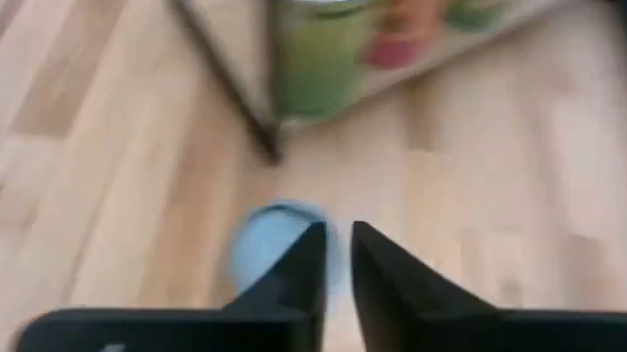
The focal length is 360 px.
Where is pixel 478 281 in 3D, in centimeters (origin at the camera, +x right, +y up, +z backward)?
(11.5, -7.4, -25.5)

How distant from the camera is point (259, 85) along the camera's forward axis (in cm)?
25.3

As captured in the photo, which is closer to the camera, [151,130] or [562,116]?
[151,130]

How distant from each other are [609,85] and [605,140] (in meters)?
0.064

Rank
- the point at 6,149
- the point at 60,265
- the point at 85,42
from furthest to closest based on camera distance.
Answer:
the point at 85,42
the point at 6,149
the point at 60,265

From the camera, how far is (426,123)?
0.305m

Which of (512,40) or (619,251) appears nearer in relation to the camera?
(619,251)

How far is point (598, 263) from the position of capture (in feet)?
0.876

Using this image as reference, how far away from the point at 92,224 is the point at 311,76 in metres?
0.185

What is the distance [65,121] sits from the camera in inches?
10.99

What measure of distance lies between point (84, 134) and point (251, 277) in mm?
174

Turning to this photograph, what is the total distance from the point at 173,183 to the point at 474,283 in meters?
0.228

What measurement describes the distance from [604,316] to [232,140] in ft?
0.880

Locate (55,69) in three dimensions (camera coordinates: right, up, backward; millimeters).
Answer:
(-219, 90, -298)

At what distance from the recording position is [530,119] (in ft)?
1.033

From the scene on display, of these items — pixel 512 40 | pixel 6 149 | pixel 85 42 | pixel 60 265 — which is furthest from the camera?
pixel 512 40

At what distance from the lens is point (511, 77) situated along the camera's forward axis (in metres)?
0.332

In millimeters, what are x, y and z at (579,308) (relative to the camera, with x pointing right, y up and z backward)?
(185, -92, -253)

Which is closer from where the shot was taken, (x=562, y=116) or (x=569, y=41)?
(x=562, y=116)

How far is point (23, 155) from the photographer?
0.265 m

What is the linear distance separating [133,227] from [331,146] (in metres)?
0.158

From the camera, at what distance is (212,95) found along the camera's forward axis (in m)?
0.300

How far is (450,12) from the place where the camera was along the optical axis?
28.2 centimetres
